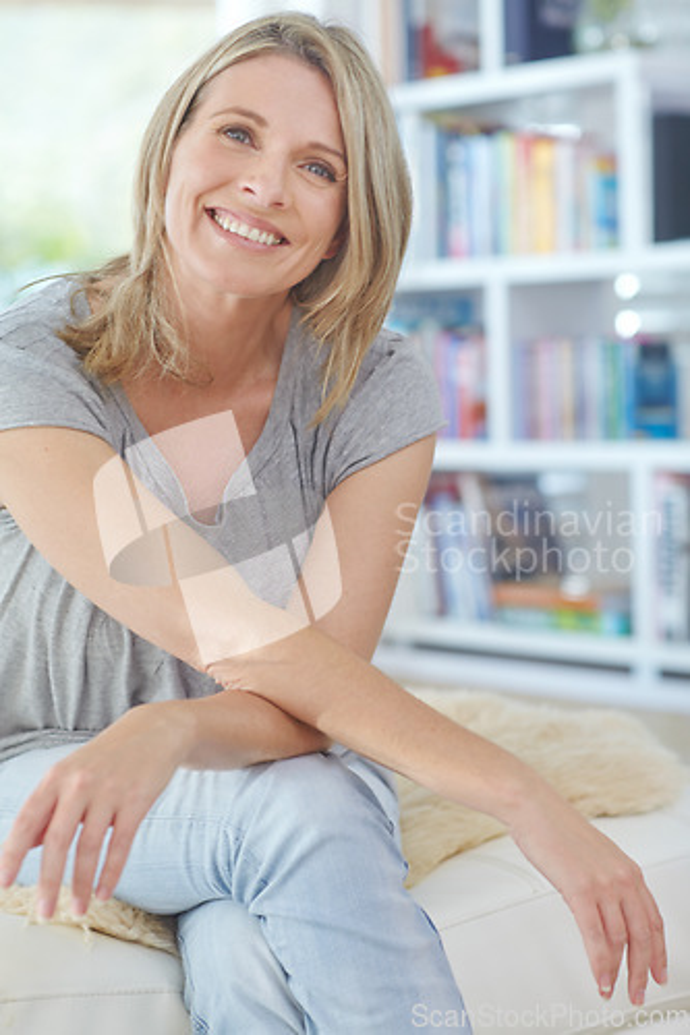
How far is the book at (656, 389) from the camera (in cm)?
296.9
